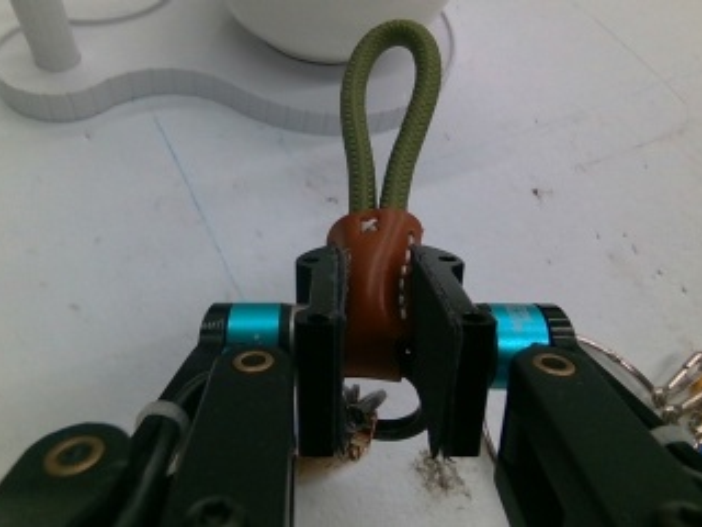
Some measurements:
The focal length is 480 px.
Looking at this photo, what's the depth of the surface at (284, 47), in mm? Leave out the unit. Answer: 234
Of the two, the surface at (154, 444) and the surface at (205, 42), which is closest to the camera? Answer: surface at (154, 444)
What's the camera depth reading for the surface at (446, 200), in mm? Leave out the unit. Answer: 248
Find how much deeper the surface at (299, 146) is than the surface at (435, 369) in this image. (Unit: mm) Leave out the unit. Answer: 158
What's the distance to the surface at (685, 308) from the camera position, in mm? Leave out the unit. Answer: 245
